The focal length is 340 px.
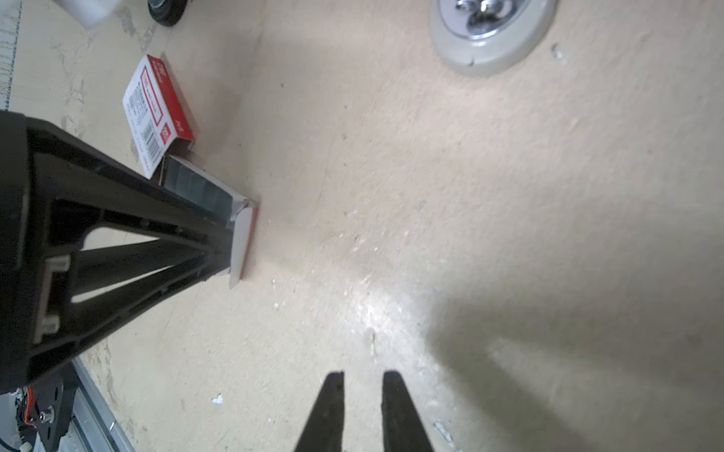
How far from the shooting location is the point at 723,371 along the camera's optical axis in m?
0.080

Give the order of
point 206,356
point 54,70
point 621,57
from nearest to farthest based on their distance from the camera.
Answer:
point 621,57 < point 206,356 < point 54,70

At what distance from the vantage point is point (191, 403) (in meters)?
0.200

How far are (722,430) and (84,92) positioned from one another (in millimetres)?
417

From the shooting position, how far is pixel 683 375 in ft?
0.275

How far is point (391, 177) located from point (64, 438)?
0.359 meters

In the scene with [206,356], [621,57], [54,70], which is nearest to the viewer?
[621,57]

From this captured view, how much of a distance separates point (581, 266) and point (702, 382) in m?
0.033

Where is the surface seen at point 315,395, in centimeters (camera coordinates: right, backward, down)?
(-1.9, -14.8, 6.5)

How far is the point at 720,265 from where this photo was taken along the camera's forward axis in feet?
0.260

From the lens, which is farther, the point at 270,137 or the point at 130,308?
the point at 270,137

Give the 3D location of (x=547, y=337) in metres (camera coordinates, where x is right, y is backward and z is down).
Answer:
(0.053, -0.100, 0.029)

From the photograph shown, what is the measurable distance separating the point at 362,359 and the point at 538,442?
0.061 m

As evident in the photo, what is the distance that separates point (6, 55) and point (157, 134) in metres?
0.499

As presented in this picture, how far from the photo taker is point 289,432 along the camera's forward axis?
15.7 centimetres

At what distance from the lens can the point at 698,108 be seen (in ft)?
0.261

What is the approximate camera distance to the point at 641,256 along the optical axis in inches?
3.42

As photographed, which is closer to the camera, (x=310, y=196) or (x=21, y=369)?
(x=21, y=369)

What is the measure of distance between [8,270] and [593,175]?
14.9 cm

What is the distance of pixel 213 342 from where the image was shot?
7.43 inches

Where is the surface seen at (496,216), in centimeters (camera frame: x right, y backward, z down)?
(4.1, -10.6, -0.3)

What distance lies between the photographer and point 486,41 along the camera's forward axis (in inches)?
3.88

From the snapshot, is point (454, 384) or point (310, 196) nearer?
point (454, 384)
